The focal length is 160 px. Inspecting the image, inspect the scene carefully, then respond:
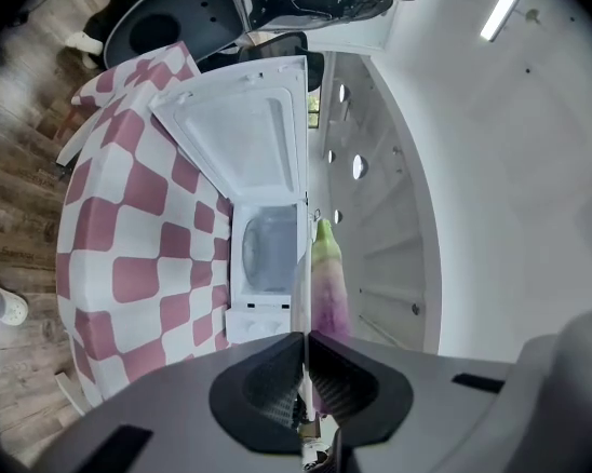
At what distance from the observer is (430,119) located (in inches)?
57.67

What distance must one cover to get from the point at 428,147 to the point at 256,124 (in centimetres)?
203.0

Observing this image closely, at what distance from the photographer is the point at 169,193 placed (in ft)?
0.863

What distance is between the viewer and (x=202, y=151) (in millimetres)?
295

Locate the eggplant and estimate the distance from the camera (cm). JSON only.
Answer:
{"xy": [328, 284], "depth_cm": 12.7}

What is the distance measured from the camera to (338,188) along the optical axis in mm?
5591

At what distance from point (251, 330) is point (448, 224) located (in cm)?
177.0

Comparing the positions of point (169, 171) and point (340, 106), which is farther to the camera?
point (340, 106)

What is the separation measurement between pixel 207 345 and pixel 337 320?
1.309 feet

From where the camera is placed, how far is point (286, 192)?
1.535 feet

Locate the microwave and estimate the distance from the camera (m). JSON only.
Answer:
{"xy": [269, 249], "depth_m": 0.507}

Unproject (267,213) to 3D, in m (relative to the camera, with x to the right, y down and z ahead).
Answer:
(-0.095, -0.078, 0.536)

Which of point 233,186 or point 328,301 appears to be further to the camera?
point 233,186

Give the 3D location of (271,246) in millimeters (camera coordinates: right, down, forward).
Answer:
(-77, 32, 508)

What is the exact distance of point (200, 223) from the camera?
367mm

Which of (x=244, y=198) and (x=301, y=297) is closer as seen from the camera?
(x=301, y=297)

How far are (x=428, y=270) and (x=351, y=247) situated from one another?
414.7 centimetres

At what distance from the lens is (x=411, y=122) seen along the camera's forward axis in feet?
4.785

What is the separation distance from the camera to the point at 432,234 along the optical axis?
1.213 m
